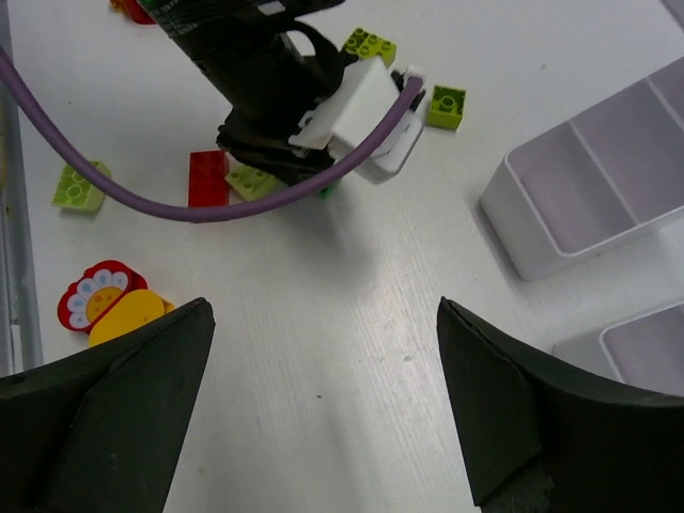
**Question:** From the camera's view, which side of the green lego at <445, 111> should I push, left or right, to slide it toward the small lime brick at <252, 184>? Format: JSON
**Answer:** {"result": "right"}

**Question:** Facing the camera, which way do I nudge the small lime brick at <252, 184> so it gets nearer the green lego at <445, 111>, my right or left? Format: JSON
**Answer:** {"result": "left"}

